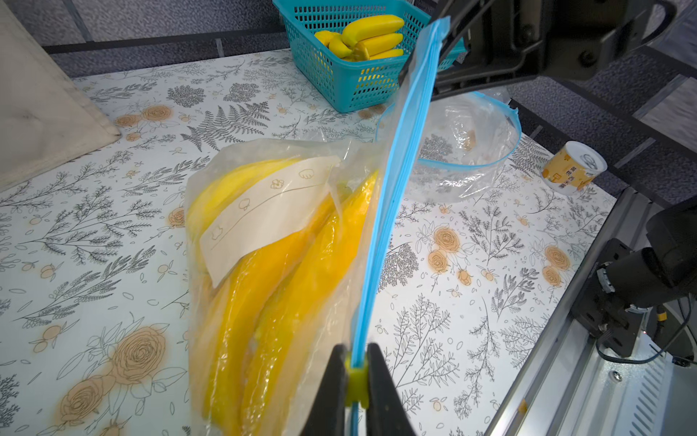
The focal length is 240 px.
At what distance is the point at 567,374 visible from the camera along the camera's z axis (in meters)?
0.284

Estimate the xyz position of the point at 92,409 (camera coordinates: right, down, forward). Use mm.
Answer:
(-208, 145, 196)

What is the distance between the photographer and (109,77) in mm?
411

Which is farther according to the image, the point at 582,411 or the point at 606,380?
the point at 606,380

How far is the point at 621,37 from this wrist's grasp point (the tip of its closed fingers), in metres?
0.184

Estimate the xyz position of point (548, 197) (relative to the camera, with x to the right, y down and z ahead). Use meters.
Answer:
(0.369, -0.034, 0.460)

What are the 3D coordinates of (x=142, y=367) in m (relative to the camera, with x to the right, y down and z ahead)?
(-0.186, 0.125, 0.216)

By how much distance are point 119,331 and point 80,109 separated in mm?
268

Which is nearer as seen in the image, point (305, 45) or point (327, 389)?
point (327, 389)

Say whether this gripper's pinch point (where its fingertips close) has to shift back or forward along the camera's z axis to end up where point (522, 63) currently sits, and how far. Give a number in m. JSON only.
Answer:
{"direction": "forward", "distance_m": 0.039}

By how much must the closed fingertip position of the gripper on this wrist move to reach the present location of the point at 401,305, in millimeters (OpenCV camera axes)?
(58, 49, 195)

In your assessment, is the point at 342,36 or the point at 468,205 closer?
the point at 468,205

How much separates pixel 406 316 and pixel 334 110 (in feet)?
1.231

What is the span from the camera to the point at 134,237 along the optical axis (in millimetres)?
277

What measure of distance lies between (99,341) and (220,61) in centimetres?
49.2

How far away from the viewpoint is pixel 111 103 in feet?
1.250

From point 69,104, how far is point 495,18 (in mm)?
451

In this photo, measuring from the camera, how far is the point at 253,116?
429 millimetres

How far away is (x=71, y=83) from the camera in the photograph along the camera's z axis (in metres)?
0.283

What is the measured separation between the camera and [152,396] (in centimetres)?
20.7

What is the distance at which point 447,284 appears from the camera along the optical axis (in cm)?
31.8

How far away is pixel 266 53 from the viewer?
0.556 metres

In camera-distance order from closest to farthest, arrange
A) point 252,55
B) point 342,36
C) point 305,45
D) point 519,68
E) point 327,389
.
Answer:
1. point 327,389
2. point 519,68
3. point 305,45
4. point 342,36
5. point 252,55

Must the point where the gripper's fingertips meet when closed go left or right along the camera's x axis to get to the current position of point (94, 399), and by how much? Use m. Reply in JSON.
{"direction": "left", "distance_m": 0.210}

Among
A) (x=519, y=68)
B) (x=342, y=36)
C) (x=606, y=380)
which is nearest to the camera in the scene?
(x=519, y=68)

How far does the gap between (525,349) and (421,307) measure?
5.13 inches

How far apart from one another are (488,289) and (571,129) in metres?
0.492
